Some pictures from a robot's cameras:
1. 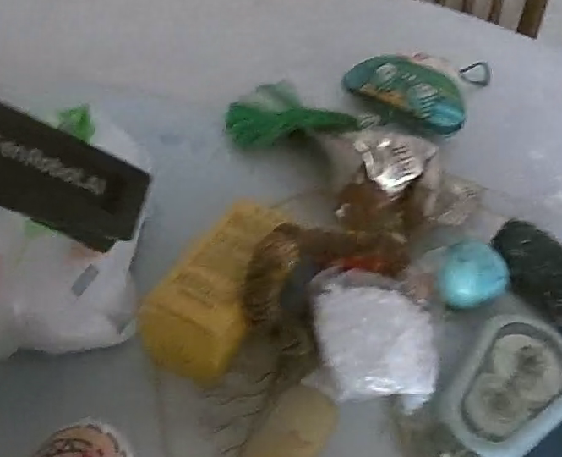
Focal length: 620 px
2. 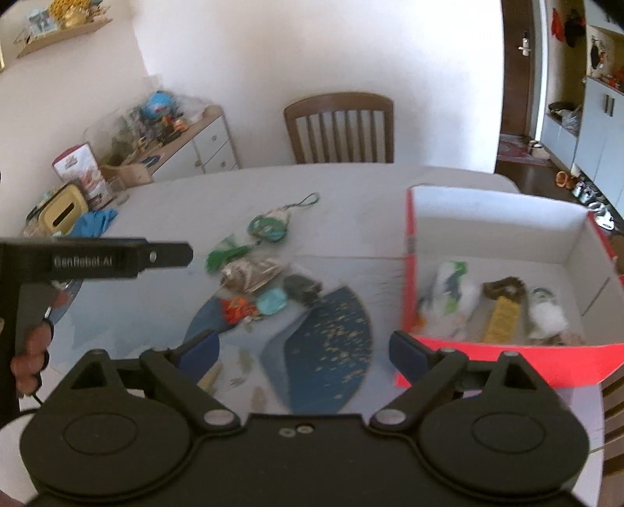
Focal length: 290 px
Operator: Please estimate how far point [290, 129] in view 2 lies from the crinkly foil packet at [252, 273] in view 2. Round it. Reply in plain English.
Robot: The straight-line distance between point [290, 129] in view 2 and the crinkly foil packet at [252, 273] in view 2 is 38in.
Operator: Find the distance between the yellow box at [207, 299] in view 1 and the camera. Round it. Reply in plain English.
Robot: From the lens, the yellow box at [207, 299] in view 1 is about 9in away.
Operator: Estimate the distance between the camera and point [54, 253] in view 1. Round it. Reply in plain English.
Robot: The scene depth at point [54, 253] in view 1 is 8in.
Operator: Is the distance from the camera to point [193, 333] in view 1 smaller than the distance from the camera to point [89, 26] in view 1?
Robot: yes
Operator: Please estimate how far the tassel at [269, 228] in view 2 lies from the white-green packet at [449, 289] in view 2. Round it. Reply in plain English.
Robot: The segment joining the tassel at [269, 228] in view 2 and the white-green packet at [449, 289] in view 2 has a length of 11in.
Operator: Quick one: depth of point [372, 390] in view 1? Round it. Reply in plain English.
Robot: Point [372, 390] in view 1 is at a depth of 9in.
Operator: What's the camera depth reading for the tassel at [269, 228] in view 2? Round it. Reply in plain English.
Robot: From where the picture was taken, the tassel at [269, 228] in view 2 is about 18in away.
